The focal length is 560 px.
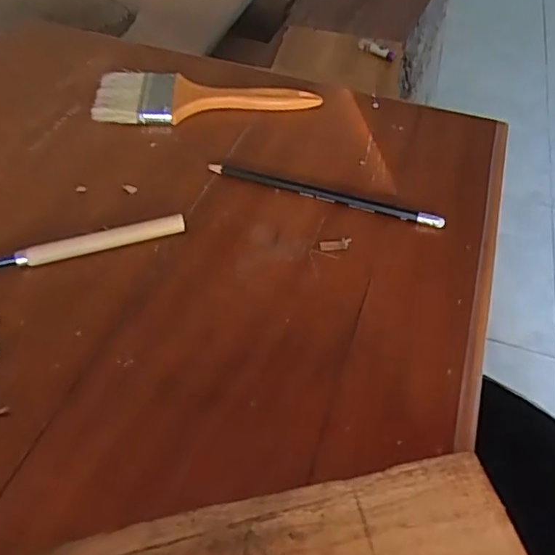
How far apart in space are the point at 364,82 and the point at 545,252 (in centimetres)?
66.8

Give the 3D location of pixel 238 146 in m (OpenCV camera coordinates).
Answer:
(-0.032, -0.106, 0.456)

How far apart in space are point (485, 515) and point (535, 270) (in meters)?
1.227

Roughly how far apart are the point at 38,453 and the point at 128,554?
90 mm

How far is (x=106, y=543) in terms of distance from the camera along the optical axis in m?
0.216

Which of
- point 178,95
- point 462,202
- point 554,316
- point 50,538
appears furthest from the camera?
point 554,316

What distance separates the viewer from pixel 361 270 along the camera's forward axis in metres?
0.373

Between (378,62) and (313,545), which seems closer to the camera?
(313,545)

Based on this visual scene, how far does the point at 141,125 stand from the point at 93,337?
214 millimetres

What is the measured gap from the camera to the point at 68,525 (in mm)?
251

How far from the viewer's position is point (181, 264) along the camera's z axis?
367 mm

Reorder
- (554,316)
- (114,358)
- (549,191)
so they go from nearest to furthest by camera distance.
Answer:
1. (114,358)
2. (554,316)
3. (549,191)

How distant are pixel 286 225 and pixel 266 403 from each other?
138mm

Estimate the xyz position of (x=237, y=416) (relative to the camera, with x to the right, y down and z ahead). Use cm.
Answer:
(-2.1, 7.3, 29.8)

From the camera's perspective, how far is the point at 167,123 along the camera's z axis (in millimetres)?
470

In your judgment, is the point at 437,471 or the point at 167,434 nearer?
the point at 437,471

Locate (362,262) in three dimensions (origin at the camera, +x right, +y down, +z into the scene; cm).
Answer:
(5.7, -1.0, 37.6)

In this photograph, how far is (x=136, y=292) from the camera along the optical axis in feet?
1.140

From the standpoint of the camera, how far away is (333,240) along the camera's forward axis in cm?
38.5

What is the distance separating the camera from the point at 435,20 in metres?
1.193

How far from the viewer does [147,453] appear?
27.8 cm

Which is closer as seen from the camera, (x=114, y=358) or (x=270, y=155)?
(x=114, y=358)

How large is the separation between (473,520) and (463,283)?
0.569 feet
